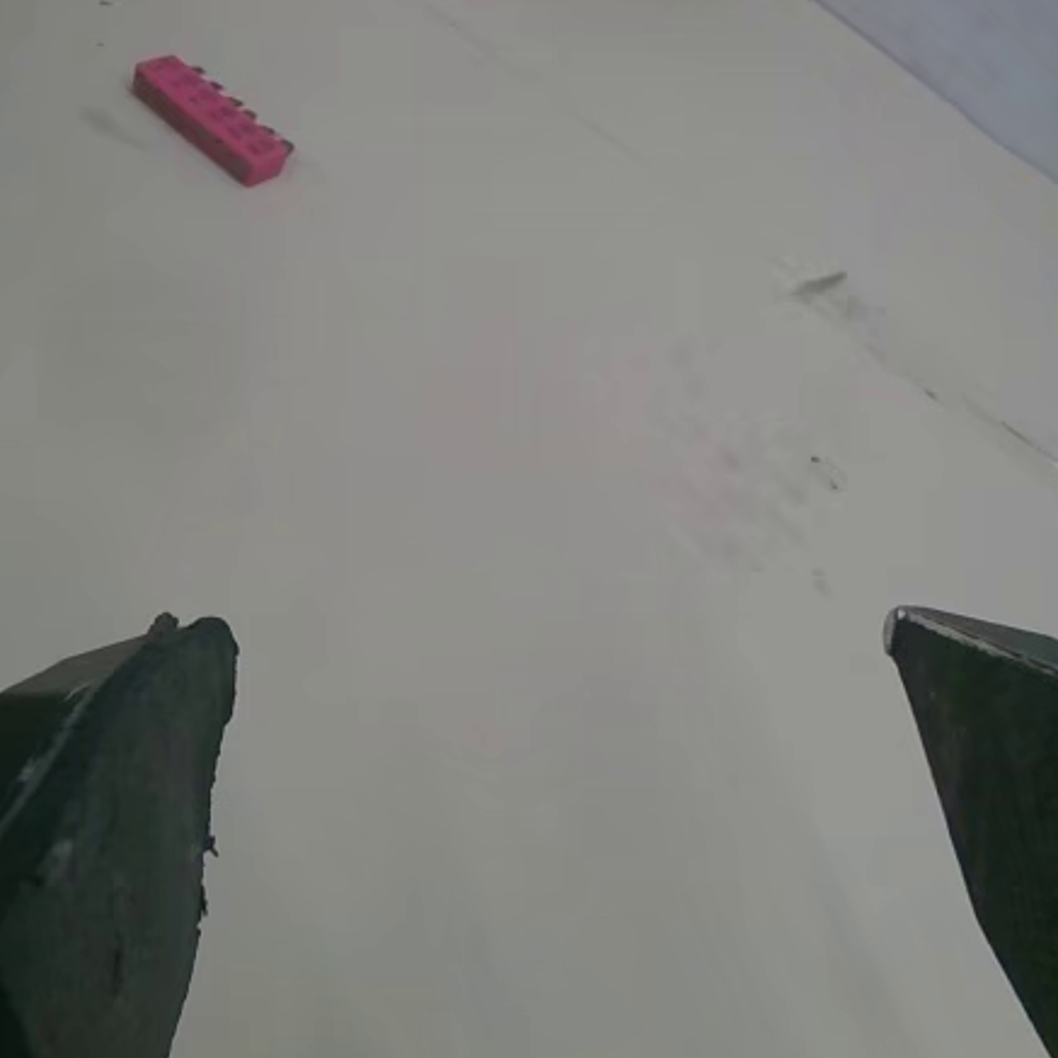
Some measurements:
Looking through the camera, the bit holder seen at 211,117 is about 26.2 cm away.
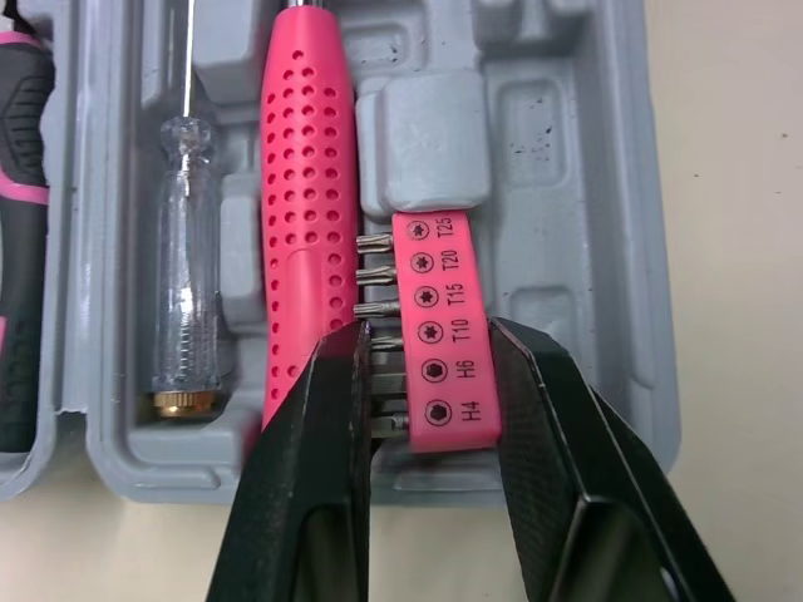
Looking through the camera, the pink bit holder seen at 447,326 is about 9.6 cm away.
